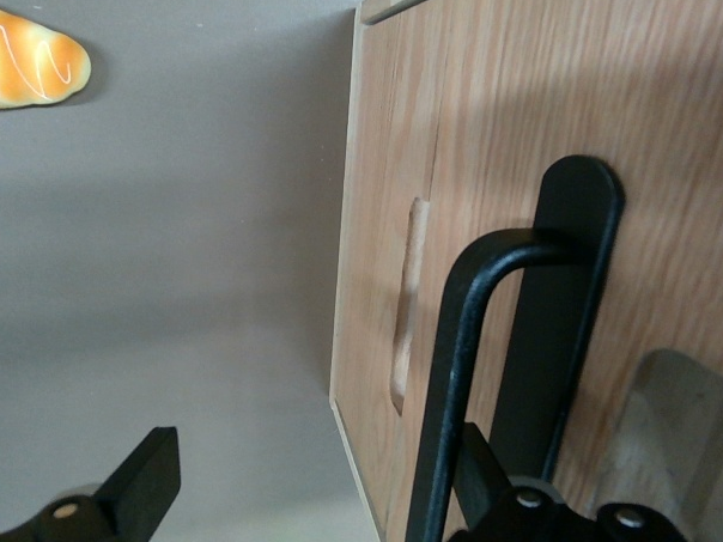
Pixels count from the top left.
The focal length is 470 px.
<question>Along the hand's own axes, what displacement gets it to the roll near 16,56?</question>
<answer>181 mm to the left, 152 mm up, 135 mm forward</answer>
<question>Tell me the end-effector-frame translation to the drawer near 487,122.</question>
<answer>63 mm to the right, 101 mm up, 21 mm forward</answer>
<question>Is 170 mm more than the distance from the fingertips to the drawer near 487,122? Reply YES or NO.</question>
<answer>YES</answer>
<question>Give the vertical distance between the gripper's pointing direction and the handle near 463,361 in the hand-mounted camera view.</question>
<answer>31 mm up</answer>
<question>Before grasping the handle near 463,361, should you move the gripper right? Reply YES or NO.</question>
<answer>YES</answer>
